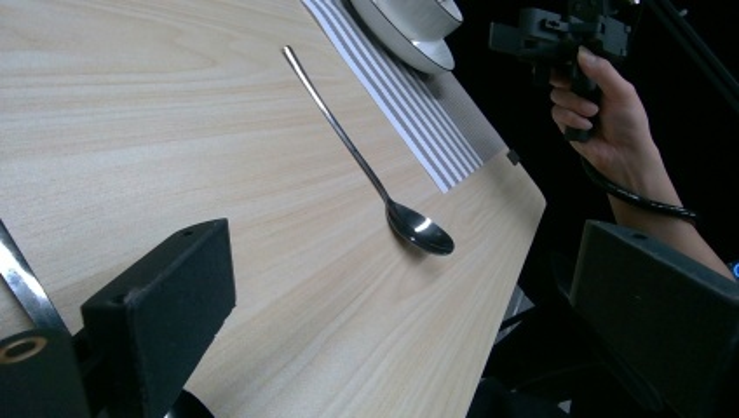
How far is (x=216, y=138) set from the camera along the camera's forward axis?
0.182 metres

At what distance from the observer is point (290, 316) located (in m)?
0.157

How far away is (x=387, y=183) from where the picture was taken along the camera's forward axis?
269 mm

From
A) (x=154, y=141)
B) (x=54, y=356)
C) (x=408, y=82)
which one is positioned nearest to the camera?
(x=54, y=356)

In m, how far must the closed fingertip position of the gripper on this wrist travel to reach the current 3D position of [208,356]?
0.078

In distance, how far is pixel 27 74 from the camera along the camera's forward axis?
0.136 metres

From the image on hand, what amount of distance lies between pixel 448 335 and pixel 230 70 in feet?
0.654

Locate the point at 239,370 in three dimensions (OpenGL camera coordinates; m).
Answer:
(-0.045, -0.056, -0.132)

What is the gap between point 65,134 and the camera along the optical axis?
0.134 m

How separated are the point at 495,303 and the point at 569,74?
26.6 centimetres

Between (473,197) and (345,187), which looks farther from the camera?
(473,197)

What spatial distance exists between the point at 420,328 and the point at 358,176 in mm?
102

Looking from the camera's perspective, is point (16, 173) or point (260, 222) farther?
point (260, 222)

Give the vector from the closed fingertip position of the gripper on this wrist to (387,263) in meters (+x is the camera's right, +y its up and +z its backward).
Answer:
(0.001, -0.024, -0.106)

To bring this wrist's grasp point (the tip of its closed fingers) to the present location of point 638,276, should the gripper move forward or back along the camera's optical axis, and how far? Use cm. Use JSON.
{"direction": "back", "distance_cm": 4.1}

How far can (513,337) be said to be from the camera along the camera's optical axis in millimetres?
531

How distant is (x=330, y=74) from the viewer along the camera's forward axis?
301mm

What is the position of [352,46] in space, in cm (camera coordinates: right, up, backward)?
(-1.6, 15.7, -36.3)

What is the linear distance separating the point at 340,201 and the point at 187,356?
0.153 m

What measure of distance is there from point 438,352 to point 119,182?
0.563ft

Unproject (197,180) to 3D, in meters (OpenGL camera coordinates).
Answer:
(-0.074, 0.013, -0.162)

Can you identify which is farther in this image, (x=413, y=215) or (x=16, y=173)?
(x=413, y=215)

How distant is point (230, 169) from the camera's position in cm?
17.8

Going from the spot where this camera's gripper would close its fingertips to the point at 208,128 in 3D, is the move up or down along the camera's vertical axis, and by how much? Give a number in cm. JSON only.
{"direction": "up", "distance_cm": 4.7}

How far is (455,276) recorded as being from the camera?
26.4 cm

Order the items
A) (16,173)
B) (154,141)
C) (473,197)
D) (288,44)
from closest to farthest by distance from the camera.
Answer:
(16,173), (154,141), (288,44), (473,197)
